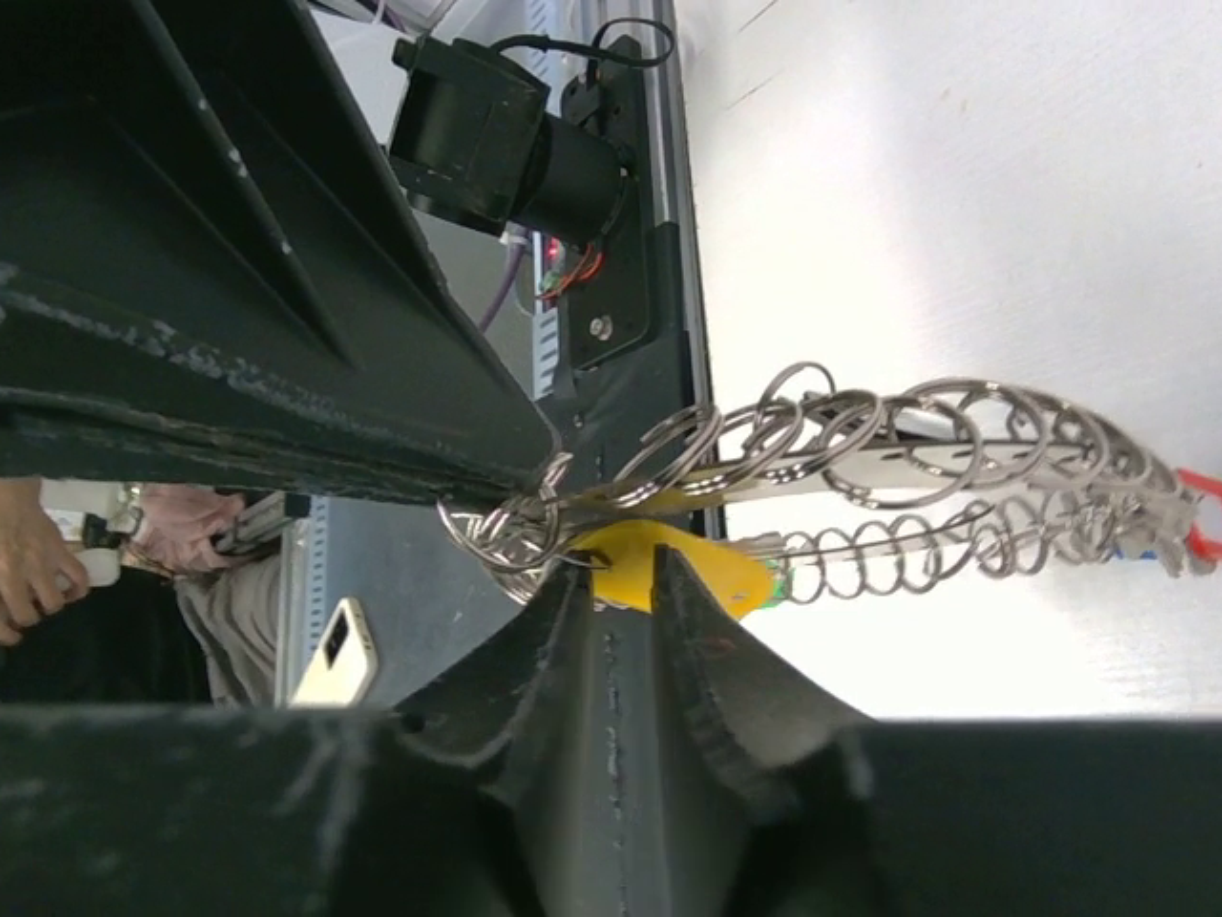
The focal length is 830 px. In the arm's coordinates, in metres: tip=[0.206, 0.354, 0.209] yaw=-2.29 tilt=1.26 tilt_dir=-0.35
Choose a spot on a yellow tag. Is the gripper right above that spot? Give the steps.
Yellow tag: pixel (737, 577)
Going straight down, the gripper lands at: (622, 564)
Error right in the image ≈ -0.002 m
Error up in the image ≈ -0.001 m
Image right, in the arm's axes = (cos(yaw), sin(yaw)) = (cos(-2.29), sin(-2.29)) = (-0.659, -0.752)
Image up, in the arm's axes = (-sin(yaw), cos(yaw)) = (0.752, -0.659)
Move = error right × image right + error up × image up = -0.002 × (-0.659, -0.752) + (-0.001) × (0.752, -0.659) = (0.001, 0.002) m
New position = tip + move = (0.206, 0.354) + (0.001, 0.002) = (0.207, 0.356) m
Length of the move = √(0.001² + 0.002²) = 0.002 m
Lined up (within 0.02 m)? 0.002 < 0.02, so yes
